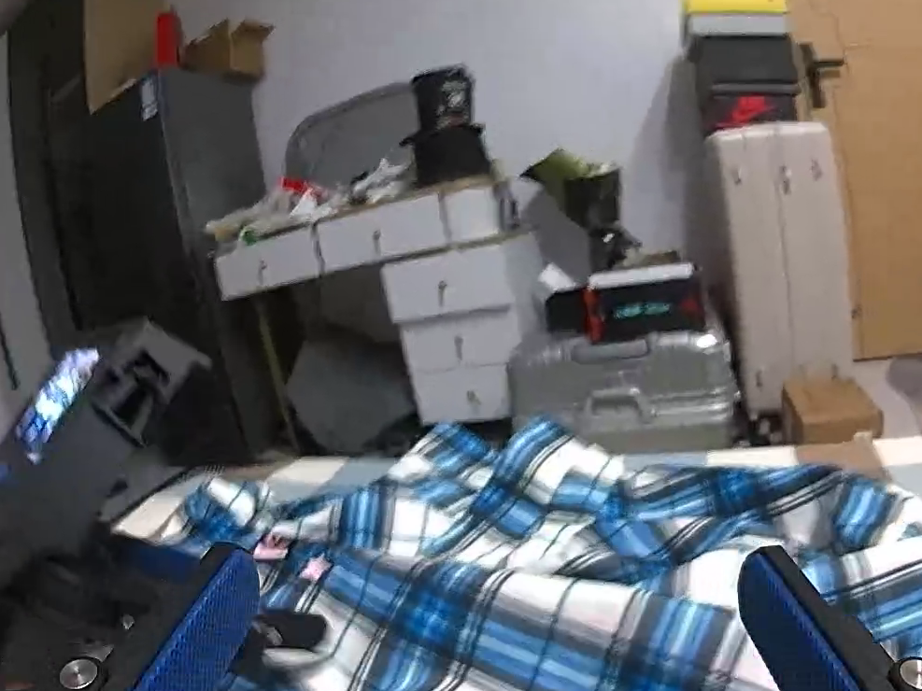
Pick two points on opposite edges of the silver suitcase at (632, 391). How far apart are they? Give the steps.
Real size ~ 46.5 cm
Opposite edges: (512, 402), (736, 383)
Size in pixels = sqrt((736 - 512)**2 + (402 - 383)**2) = 225 px
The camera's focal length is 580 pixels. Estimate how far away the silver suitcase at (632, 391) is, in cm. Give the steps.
Depth = focal length * real size / size in pixels = 580 * 46.5 / 225 = 119.9 cm
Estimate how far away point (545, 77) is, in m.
1.52
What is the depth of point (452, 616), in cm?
22.9
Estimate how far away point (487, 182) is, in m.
1.41
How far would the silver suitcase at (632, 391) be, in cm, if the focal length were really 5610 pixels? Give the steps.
Depth = focal length * real size / size in pixels = 5610 * 46.5 / 225 = 1159.4 cm
